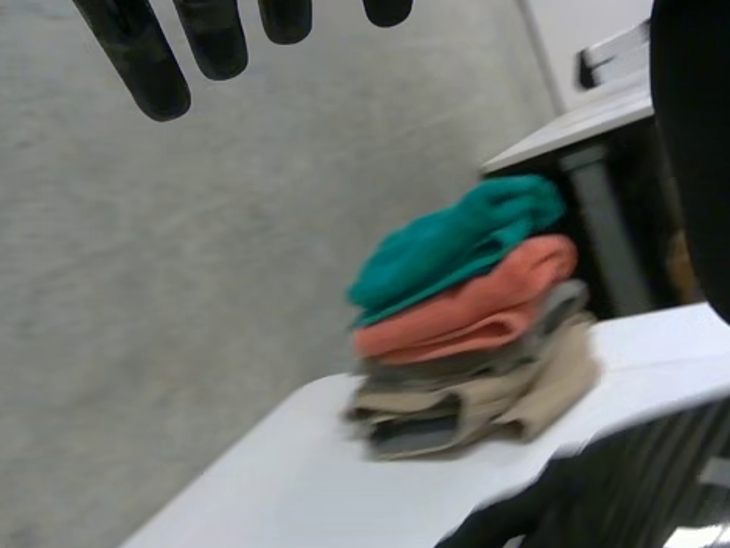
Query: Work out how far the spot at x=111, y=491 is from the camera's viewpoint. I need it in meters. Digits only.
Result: 0.697
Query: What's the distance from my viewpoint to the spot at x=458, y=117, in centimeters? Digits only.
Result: 171.6
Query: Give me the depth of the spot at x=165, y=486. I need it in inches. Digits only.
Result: 29.5
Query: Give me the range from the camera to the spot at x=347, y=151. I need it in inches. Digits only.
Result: 48.2
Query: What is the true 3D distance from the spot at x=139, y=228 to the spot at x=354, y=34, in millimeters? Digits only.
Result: 775
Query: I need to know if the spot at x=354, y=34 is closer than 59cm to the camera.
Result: nope
